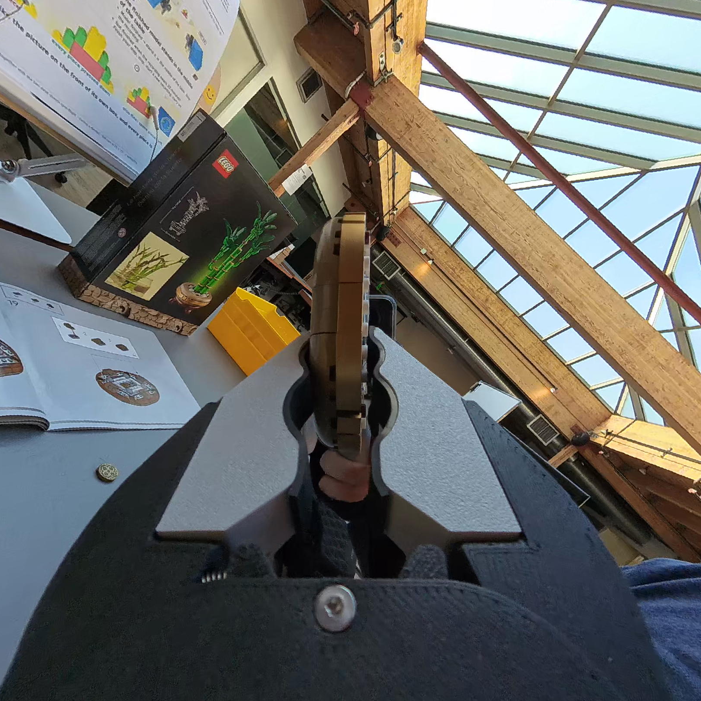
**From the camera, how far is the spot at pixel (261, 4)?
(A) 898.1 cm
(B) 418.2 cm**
B

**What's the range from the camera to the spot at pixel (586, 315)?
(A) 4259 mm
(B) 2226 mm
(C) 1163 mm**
A

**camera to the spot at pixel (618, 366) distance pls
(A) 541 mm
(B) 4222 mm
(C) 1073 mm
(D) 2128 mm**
B

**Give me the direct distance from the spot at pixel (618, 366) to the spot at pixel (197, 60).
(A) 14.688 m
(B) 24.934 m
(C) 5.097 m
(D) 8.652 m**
C

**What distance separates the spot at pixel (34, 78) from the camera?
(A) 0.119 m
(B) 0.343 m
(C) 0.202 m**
B

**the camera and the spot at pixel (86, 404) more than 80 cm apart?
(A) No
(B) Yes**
A

